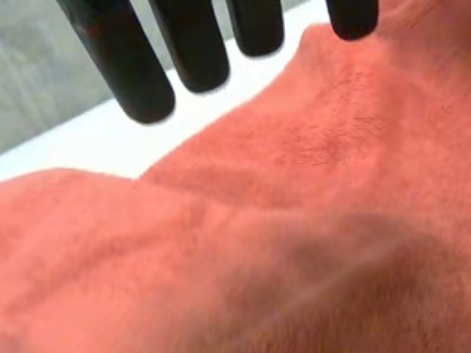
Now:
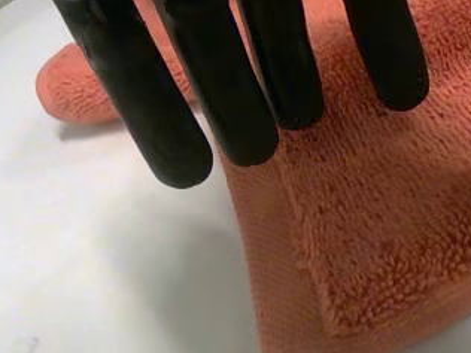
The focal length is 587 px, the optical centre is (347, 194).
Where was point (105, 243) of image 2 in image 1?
out of view
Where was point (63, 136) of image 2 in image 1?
out of view
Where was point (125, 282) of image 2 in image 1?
out of view
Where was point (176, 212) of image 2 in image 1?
out of view
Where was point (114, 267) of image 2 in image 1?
out of view
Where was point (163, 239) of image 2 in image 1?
out of view
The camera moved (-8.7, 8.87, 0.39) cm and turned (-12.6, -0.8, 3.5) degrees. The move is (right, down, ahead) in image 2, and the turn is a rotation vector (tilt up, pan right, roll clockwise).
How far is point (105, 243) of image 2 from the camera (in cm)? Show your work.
In image 1: out of view, so can't triangulate
Estimated depth: about 19.1 cm
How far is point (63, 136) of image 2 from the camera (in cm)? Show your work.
In image 1: out of view, so can't triangulate
Estimated depth: about 26.9 cm
